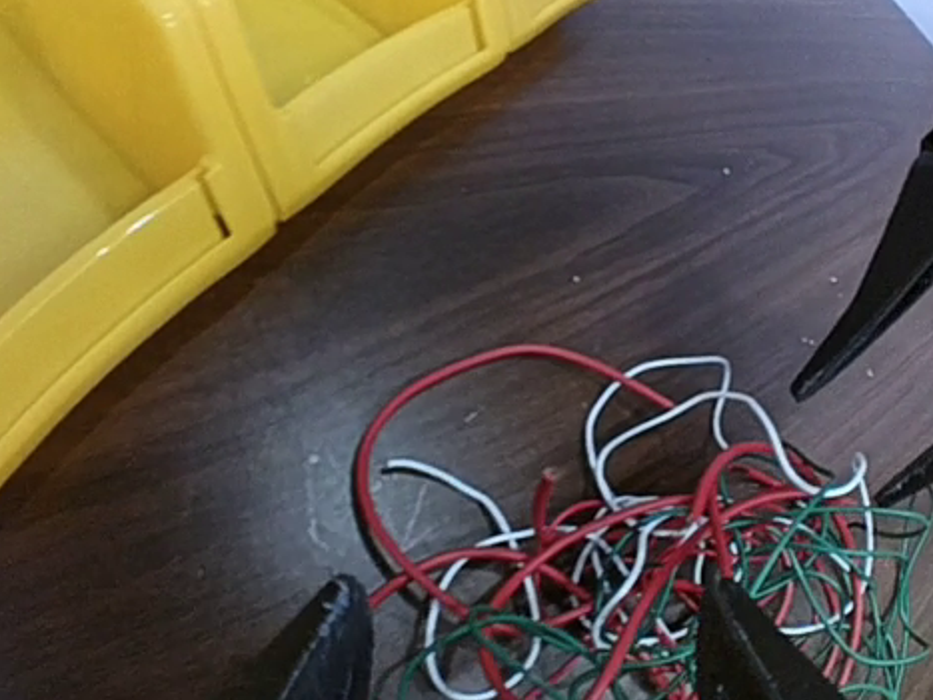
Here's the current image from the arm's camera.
Measured sideways from the fingers, the position of the yellow bin at <66, 185> is 15.0 centimetres to the left.
To point straight at the yellow bin at <66, 185>, the robot's hand shifts in its camera picture up.
Along the tool axis, the yellow bin at <66, 185> sits beyond the tool tip by 11.1 centimetres.
